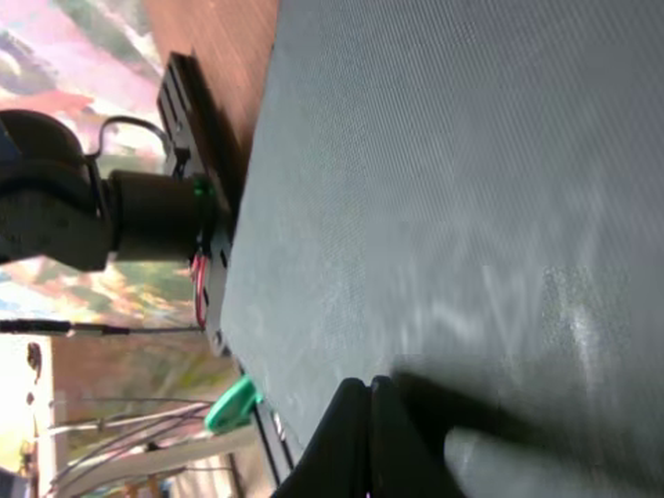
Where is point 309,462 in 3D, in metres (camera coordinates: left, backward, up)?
(0.003, -0.063, -0.030)

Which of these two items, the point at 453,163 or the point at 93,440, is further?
the point at 93,440

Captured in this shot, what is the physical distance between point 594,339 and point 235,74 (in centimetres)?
35.1

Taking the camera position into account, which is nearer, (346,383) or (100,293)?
(346,383)

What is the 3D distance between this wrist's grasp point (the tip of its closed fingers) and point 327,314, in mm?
38

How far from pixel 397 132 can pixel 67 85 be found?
3.154 ft

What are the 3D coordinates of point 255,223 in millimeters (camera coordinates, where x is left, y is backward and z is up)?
(27, -160, 9)

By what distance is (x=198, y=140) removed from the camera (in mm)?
360

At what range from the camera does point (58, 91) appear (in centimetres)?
87.0

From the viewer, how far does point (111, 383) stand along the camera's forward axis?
1.839 meters

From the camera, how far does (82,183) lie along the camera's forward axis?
269mm

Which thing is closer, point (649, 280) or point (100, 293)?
point (649, 280)

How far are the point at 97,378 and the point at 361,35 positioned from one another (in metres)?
1.966

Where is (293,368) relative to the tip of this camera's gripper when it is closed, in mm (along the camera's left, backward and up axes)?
(18, -53, -5)

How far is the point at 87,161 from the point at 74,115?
0.759 metres

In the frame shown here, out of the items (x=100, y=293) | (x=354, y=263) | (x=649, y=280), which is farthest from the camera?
(x=100, y=293)

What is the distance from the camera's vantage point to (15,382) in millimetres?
1835

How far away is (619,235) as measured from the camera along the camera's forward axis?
0.063m

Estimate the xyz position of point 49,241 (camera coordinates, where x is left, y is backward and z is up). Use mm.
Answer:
(162, -267, 4)

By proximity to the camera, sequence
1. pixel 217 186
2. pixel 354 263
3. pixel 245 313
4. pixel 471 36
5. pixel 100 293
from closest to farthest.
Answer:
pixel 471 36
pixel 354 263
pixel 245 313
pixel 217 186
pixel 100 293

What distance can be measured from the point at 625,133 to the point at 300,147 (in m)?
0.088

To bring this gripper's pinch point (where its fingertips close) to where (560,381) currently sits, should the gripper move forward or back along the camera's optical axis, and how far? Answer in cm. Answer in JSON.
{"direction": "back", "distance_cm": 2.3}

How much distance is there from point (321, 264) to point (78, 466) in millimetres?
1621

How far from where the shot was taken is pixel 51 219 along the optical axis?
26.2cm

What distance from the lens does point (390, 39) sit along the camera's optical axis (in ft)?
0.327

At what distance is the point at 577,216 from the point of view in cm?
6.8

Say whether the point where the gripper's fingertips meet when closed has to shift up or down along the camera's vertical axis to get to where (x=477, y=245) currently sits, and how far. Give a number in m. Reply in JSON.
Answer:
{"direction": "up", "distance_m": 0.035}
